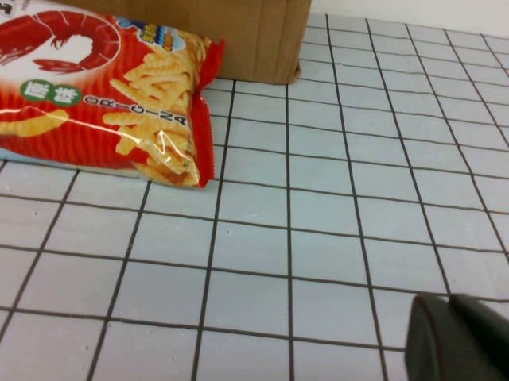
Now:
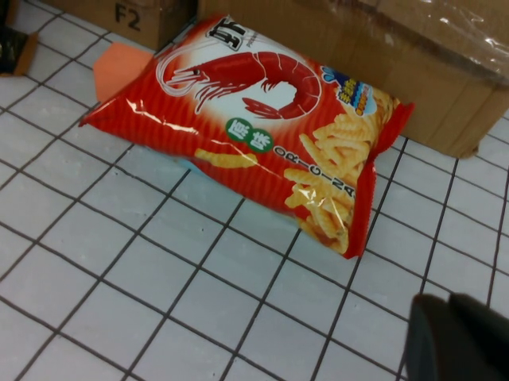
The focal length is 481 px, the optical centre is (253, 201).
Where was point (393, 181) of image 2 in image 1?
[232, 117]
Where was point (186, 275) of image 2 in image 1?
[27, 263]
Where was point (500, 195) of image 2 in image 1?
[335, 103]
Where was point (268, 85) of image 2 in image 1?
[59, 42]
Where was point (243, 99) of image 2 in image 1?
[34, 61]
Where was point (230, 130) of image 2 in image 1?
[26, 93]
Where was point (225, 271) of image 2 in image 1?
[74, 245]
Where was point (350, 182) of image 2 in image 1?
[179, 112]
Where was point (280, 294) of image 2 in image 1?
[144, 247]
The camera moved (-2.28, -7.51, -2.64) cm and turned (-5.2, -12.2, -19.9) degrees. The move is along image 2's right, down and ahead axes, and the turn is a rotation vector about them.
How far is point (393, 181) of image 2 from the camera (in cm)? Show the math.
In image 1: (232, 117)
Lens distortion: small
Corrected for the turn = (232, 117) rotated by (5.2, 12.2, 19.9) degrees = (373, 86)
Shift in y = 86 - 181 = -95 px
Pixels from centre = 86 - 201 = -115 px
Depth = (focal length * move down - pixels from centre * move ahead) / shift = (481 * (-7.51) - (-115) * (-2.64)) / (-95) = (-3612.31 - 303.6) / (-95) = -3915.91 / (-95) = 41.2 cm
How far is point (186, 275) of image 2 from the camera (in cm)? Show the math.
In image 1: (27, 263)
Lens distortion: small
Corrected for the turn = (27, 263) rotated by (5.2, 12.2, 19.9) degrees = (141, 159)
Shift in y = 159 - 275 = -116 px
Pixels from centre = 159 - 201 = -42 px
Depth = (focal length * move down - pixels from centre * move ahead) / shift = (481 * (-7.51) - (-42) * (-2.64)) / (-116) = (-3612.31 - 110.88) / (-116) = -3723.19 / (-116) = 32.1 cm
